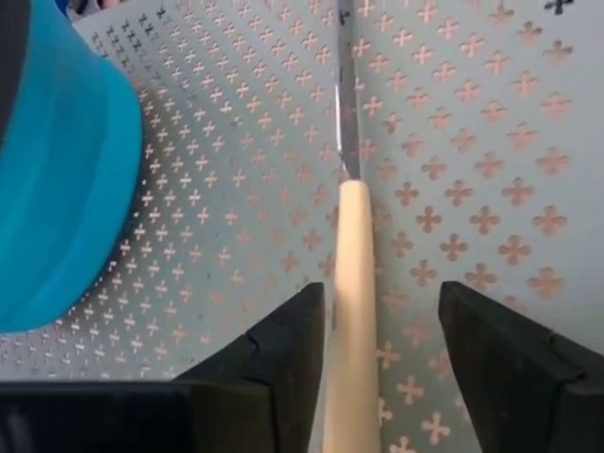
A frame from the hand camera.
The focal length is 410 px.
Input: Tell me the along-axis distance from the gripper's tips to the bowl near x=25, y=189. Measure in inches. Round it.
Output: 1
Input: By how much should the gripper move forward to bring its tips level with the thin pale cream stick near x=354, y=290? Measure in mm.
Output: 7
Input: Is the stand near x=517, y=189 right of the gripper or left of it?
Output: right
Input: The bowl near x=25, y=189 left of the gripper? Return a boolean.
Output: true
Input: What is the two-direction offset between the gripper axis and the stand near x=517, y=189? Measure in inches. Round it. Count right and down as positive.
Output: 1, -1
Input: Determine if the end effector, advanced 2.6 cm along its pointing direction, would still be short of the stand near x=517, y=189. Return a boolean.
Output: false
